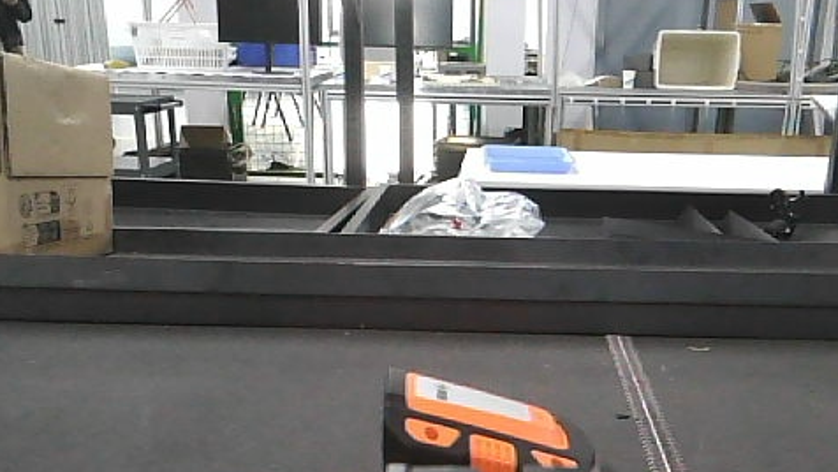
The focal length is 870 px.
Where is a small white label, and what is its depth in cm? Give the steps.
Location: (432, 388)
Endpoints: (416, 384), (530, 413)
Span in pixels = sqrt((530 - 416)**2 + (413 - 384)**2) = 118 px
Real span ~ 5.8 cm
Distance = focal length * real span / span in pixels = 870 * 5.8 / 118 = 42.8 cm
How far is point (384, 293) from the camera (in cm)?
98.0
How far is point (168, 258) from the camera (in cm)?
97.9
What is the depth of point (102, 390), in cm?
82.0
